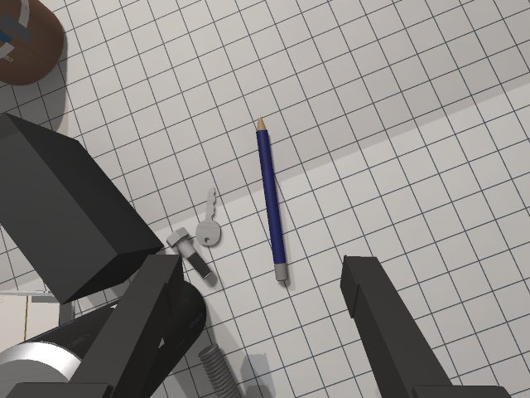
Relative to the hand, does the spot at (358, 141) fall on the left or right?
right
Horizontally speaking, is the key seen at (209, 225) right of the tool tip? (yes/no)
No.
Quick one: gripper-relative move to the block seen at (67, 212), all three components? I need it in cm. Count right and down and forward as positive.
[-11.6, -0.6, +4.8]
Estimate the sideways and vertical offset of the can seen at (79, 333) from the gripper's line of sight. I need it in cm. Use signs: + is right and down.
[-7.2, +1.2]
Left/right offset of the pen seen at (271, 201) with respect to the end effector? I need it in cm. Use signs: + is right.
+0.6
Which way, and how far, should the hand shift sideways to be centered on the spot at (175, 3)? I need it in cm. Count right as positive.
-7.4
How much lateral travel brings the tool tip in line with the bolt seen at (188, 251)? I need it in cm. Positive means right.
-5.6
